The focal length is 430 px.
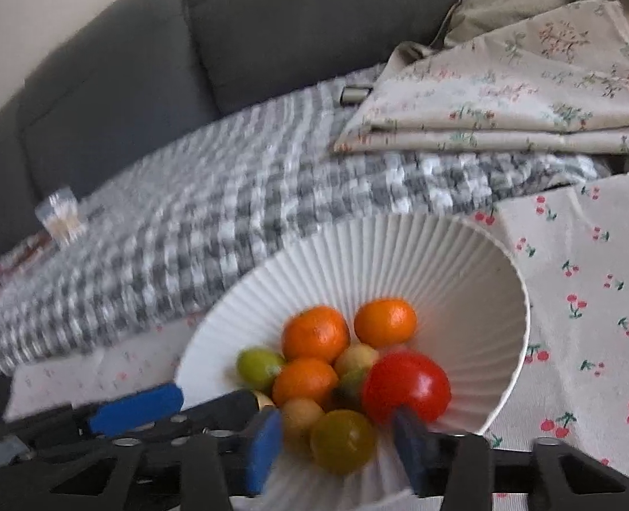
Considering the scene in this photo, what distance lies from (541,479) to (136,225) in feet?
1.536

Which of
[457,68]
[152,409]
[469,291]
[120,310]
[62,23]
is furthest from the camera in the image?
[62,23]

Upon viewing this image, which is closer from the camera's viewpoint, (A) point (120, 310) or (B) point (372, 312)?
(B) point (372, 312)

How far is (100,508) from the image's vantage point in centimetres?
5.7

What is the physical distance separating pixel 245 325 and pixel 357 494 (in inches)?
6.36

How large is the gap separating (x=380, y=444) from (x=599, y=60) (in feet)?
1.319

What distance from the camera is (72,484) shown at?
0.066 metres

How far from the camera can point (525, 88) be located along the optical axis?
0.356 m

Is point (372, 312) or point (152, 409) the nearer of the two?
point (152, 409)

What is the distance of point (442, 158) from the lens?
32.8 cm

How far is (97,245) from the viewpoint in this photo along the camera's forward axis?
1.554ft

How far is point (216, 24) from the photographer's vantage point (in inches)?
30.37

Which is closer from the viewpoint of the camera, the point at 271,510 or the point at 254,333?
the point at 271,510

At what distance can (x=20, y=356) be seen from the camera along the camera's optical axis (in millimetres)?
468

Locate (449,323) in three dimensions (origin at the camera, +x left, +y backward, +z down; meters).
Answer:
(-0.074, -0.226, 0.037)

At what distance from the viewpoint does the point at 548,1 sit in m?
0.400

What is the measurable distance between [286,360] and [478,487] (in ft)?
0.608

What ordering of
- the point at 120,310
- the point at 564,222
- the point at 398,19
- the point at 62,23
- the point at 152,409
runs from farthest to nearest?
the point at 62,23 → the point at 398,19 → the point at 120,310 → the point at 564,222 → the point at 152,409

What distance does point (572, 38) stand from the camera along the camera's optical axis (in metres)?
0.343

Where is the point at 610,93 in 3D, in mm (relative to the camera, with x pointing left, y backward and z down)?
(-252, -288, -151)

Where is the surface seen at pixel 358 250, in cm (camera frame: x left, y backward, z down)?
(-3.1, -30.0, -0.4)

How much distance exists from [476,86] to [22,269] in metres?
0.909

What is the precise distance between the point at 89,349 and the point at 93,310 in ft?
0.153
